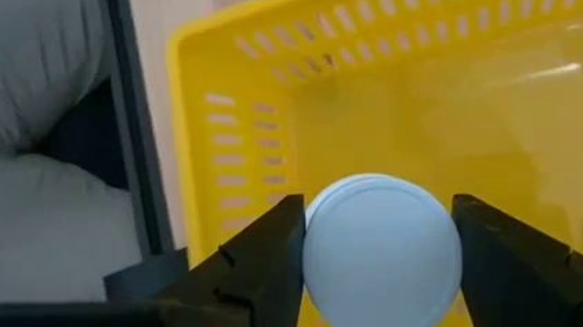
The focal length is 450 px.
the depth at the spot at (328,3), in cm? about 12.9 cm
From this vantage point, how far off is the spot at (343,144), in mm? about 178 mm
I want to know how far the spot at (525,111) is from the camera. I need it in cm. about 15.1 cm
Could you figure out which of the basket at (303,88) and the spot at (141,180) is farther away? the spot at (141,180)
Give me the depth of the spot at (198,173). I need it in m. about 0.137 m
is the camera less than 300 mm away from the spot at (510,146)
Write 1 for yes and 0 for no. 1
